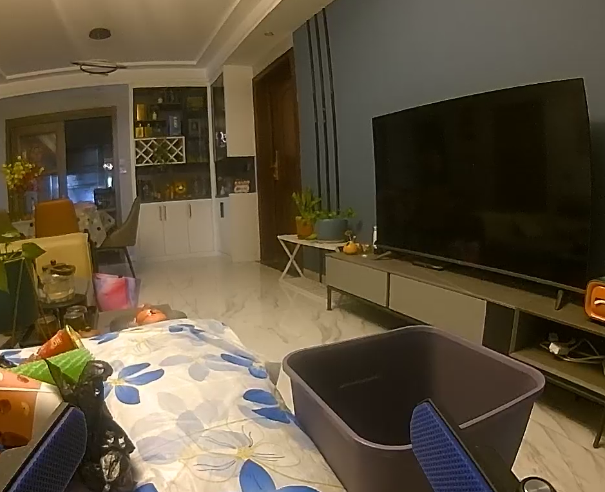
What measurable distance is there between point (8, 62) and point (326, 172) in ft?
12.414

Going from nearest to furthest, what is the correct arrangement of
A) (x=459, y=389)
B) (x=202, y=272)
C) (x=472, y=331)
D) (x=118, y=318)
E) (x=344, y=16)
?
(x=459, y=389) < (x=118, y=318) < (x=472, y=331) < (x=344, y=16) < (x=202, y=272)

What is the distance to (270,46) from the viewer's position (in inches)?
158.29

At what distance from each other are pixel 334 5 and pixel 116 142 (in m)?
3.300

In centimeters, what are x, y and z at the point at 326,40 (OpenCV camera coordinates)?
(25.4, -174.8, 307.0)

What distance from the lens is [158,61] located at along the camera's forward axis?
4.477m

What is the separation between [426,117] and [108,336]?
6.389 ft

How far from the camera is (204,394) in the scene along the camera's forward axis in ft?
1.341

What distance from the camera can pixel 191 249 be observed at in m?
5.128

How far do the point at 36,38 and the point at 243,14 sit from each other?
6.962 feet

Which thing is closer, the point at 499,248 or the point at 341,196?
the point at 499,248

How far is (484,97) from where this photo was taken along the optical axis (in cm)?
164.9

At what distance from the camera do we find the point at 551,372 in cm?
117.4

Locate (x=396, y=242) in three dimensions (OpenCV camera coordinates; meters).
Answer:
(0.569, -0.032, 2.373)

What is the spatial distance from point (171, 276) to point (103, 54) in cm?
278.8

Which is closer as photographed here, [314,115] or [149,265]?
[314,115]

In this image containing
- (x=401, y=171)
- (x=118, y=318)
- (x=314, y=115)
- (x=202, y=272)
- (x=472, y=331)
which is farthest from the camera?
(x=202, y=272)

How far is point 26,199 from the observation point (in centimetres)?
372.4

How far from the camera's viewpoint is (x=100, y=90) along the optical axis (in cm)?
450.9

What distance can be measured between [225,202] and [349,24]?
9.501 ft

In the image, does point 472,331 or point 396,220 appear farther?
point 396,220

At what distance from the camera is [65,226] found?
291.7 centimetres

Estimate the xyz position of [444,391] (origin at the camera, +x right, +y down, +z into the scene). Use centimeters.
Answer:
(19.5, 18.5, 48.4)
